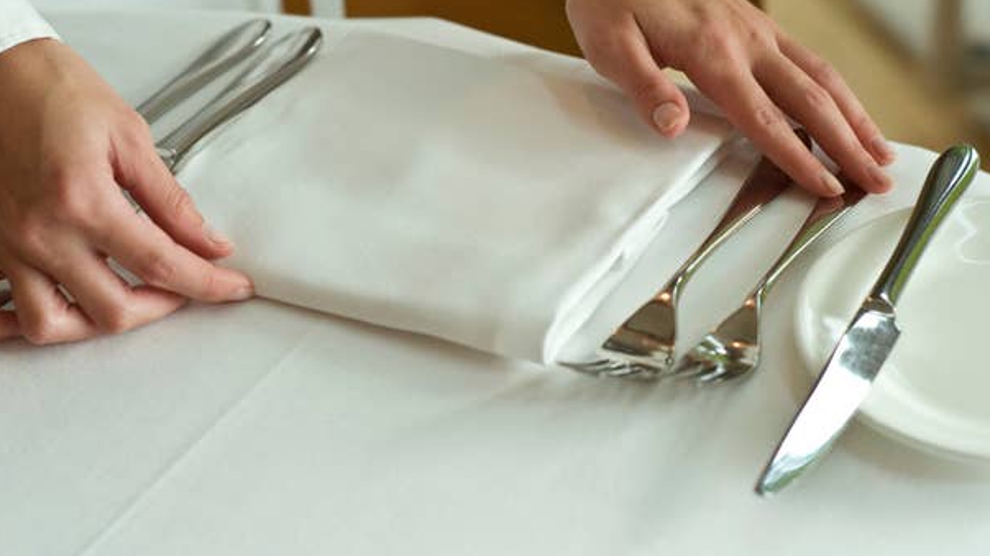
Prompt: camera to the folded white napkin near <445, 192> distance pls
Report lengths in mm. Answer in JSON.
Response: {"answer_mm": 981}

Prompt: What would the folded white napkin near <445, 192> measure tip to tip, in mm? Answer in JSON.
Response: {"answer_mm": 241}

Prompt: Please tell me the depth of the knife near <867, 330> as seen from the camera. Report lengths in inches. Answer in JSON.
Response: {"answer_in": 34.7}

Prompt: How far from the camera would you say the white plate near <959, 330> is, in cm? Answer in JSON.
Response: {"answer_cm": 89.1}

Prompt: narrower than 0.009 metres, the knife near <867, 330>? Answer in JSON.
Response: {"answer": false}

